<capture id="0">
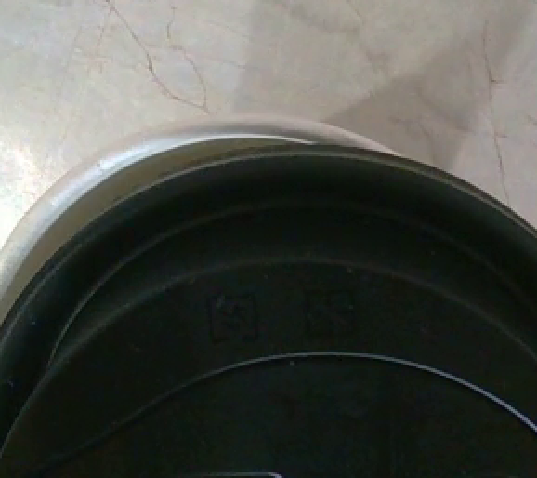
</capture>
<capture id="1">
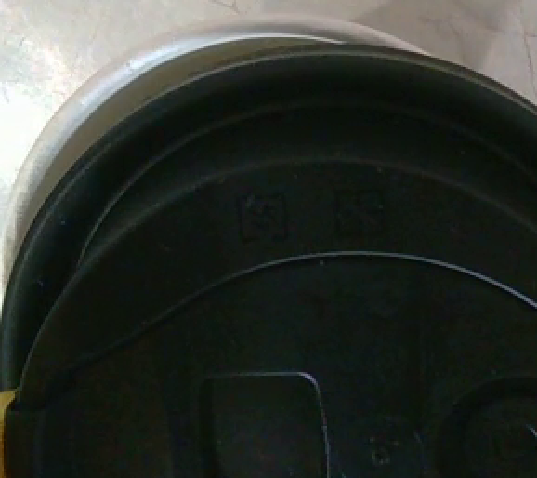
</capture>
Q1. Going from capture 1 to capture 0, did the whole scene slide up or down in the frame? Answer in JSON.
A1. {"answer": "down"}

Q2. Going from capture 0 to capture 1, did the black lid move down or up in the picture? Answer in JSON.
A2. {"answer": "up"}

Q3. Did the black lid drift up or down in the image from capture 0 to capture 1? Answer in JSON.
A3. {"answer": "up"}

